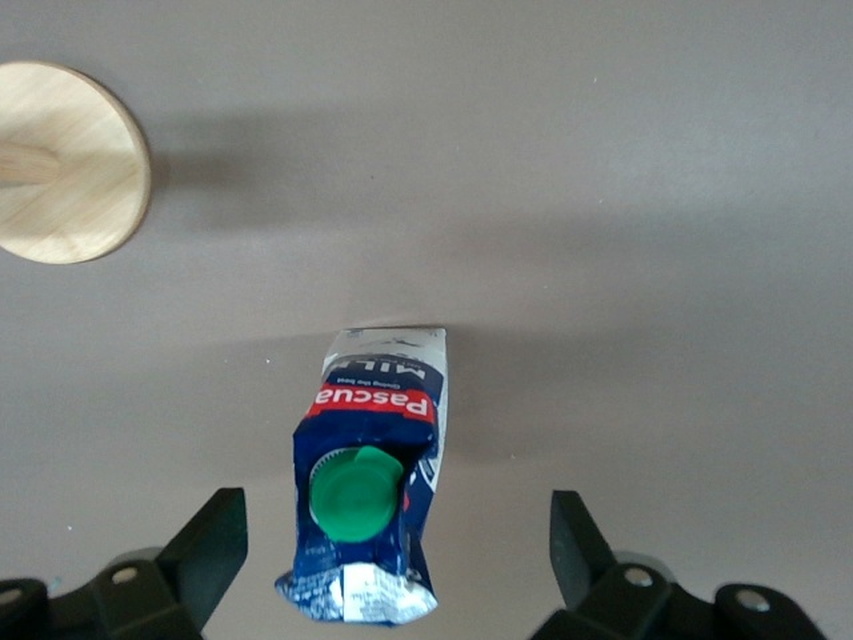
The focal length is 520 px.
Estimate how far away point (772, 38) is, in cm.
33.7
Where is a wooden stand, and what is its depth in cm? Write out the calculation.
Location: (75, 167)
Opposite edges: (75, 72), (75, 262)
Span in the image = 262 - 72 = 190 px
True span ~ 11.9 cm
Distance = focal length * true span / span in the image = 520 * 11.9 / 190 = 32.6 cm
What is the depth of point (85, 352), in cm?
36.7
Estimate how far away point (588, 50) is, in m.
0.335
